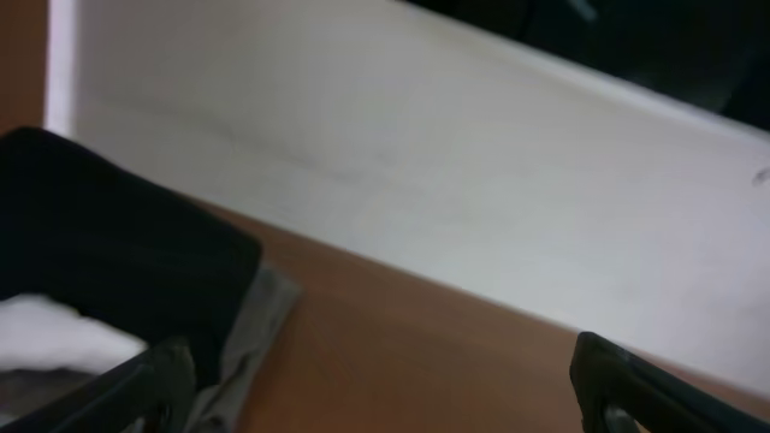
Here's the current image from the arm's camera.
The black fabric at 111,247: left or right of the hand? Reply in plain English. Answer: To line up with the black fabric at 111,247, the gripper must shift left.
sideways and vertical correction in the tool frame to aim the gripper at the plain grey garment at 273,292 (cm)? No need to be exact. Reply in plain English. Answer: To center the plain grey garment at 273,292 on the tool axis, the gripper moves 12cm left and 18cm down.
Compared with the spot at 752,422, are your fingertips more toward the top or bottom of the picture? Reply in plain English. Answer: The fingertips are nearer the top of the picture than the spot at 752,422.
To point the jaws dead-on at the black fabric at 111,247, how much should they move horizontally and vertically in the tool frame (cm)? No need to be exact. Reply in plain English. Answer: The alignment correction needed for the black fabric at 111,247 in the tool frame is 21cm left and 8cm down.
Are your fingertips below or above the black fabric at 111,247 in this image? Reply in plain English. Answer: In the image, the fingertips are below the black fabric at 111,247.
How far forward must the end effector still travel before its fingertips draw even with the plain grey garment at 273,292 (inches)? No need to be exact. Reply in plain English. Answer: In the pointing direction, the distance still to close between the jaws and the plain grey garment at 273,292 is 10in.
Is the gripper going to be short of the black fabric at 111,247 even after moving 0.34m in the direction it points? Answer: nope
